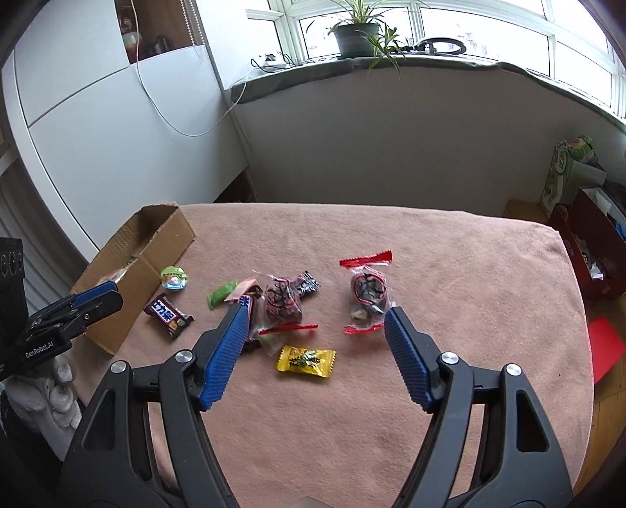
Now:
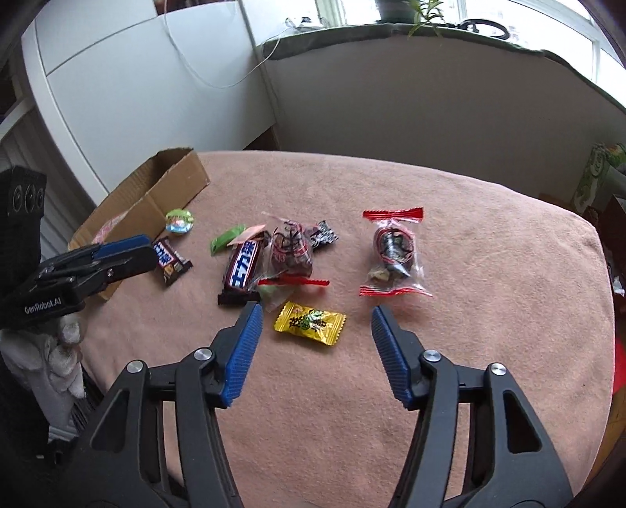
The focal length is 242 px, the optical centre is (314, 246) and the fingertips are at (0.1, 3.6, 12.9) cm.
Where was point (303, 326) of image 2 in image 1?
[301, 365]
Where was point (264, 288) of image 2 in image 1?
[264, 337]
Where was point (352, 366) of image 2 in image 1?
[346, 391]
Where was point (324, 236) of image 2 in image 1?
[308, 285]
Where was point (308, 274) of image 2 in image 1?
[299, 321]
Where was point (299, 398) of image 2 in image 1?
[307, 423]
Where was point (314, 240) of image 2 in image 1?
[300, 290]
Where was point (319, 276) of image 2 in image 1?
[308, 320]
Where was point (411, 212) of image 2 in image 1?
[381, 256]
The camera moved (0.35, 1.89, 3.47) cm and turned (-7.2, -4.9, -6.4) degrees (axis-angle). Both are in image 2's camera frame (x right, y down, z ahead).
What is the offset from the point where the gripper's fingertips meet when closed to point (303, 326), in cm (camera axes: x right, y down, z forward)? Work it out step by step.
Same point in image 1: (301, 365)
Lens distortion: small
With the camera's turn undone = (301, 365) rotated by (7.2, 4.9, 6.4) degrees = (311, 328)
Parallax in x = 311 - 303 = 8 px, too small to triangulate
Depth ≈ 16.4 cm
Right of the camera ≈ -0.7 cm
Down from the camera ≈ 5.7 cm
Offset = (right, down, depth) - fingertips = (-0.7, 5.7, 16.4) - (0.1, 3.6, 12.9) = (-0.8, 2.1, 3.5) cm
If I closed now, would that point be between the fingertips? no
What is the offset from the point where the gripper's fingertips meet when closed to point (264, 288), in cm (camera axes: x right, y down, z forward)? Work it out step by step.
Same point in image 1: (264, 337)
Lens distortion: too large to triangulate
Depth ≈ 18.8 cm
Right of the camera = (x - centre x) × depth / focal length = (264 - 314) × 18.8 / 242 = -3.9 cm
Down from the camera = (y - centre y) × depth / focal length = (288 - 246) × 18.8 / 242 = 3.3 cm
Offset = (right, down, depth) - fingertips = (-3.9, 3.3, 18.8) - (0.1, 3.6, 12.9) = (-4.0, -0.3, 5.9) cm
If I closed now, would that point be between the fingertips? no
